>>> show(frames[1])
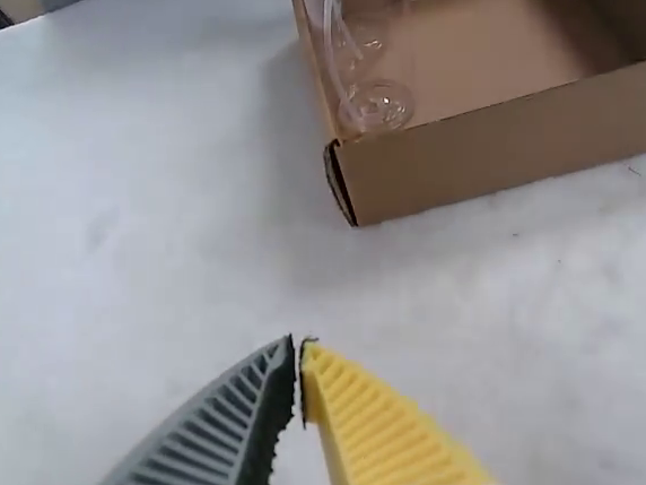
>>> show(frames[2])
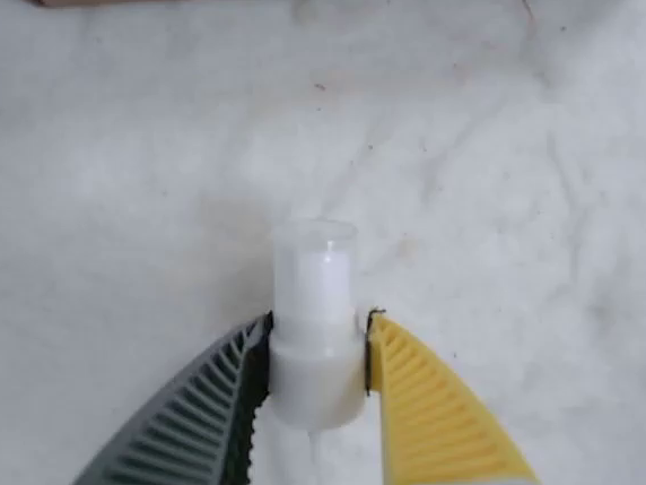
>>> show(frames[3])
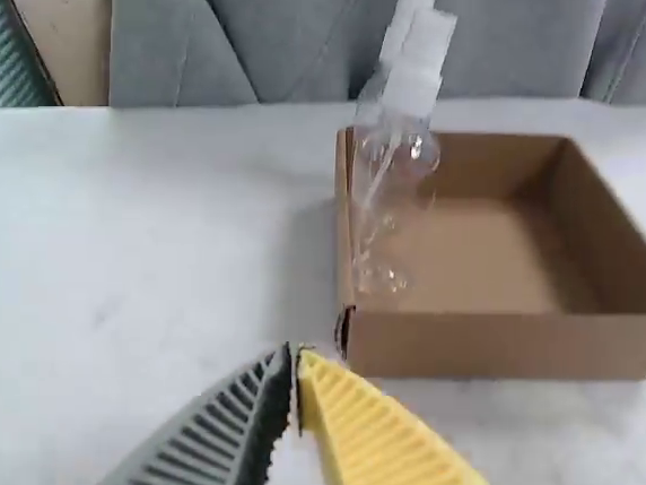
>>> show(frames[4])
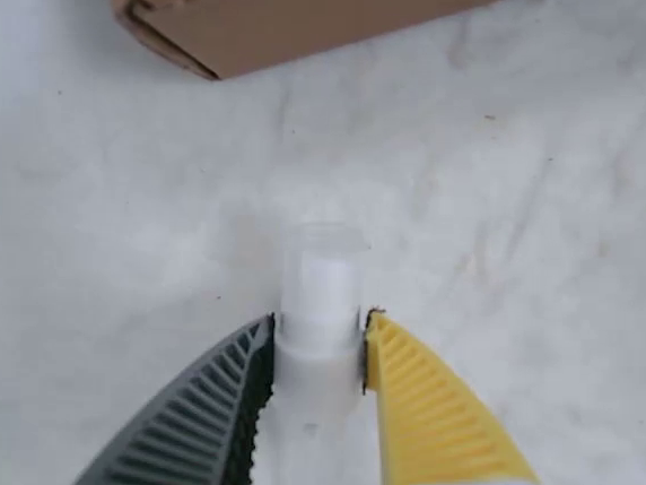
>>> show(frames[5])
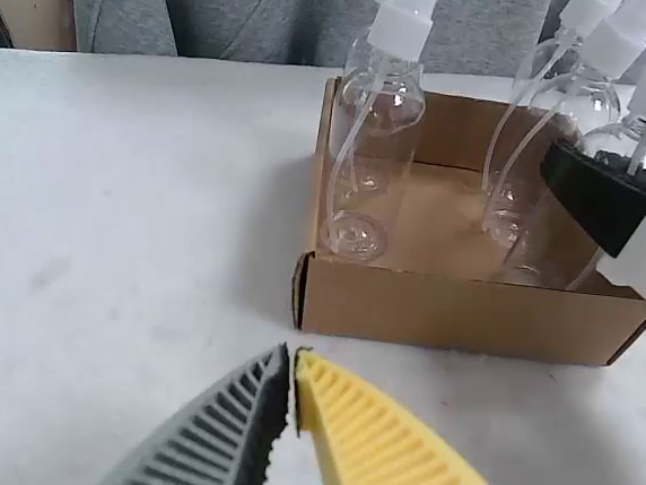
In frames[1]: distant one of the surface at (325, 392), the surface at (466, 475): the surface at (325, 392)
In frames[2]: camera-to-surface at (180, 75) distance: 16.3 cm
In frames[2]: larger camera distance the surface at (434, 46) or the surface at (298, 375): the surface at (434, 46)
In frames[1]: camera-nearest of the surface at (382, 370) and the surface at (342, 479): the surface at (342, 479)
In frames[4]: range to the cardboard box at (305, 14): 14.5 cm
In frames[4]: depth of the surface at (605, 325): 16.0 cm
